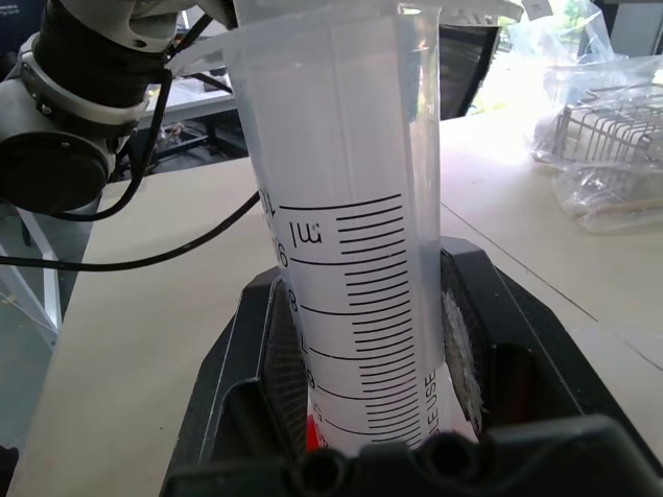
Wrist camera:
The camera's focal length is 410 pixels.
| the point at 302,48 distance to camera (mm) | 62 |
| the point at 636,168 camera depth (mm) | 381 |
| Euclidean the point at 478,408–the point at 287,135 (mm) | 54 |
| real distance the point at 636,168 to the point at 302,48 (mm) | 431 |
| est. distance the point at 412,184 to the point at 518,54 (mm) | 578 |
